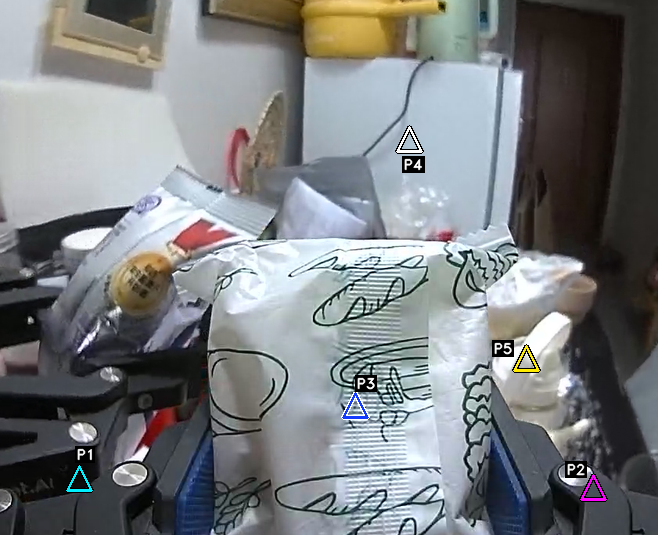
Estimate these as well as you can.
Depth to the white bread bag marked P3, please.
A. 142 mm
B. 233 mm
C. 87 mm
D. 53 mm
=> C. 87 mm
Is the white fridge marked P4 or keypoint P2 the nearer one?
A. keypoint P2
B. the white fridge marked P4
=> A. keypoint P2
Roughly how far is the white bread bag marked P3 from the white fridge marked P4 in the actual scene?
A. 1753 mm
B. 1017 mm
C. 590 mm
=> B. 1017 mm
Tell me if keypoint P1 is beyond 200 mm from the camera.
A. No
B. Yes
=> A. No
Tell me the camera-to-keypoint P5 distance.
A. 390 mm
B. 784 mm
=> A. 390 mm
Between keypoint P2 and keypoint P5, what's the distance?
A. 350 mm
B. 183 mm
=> A. 350 mm
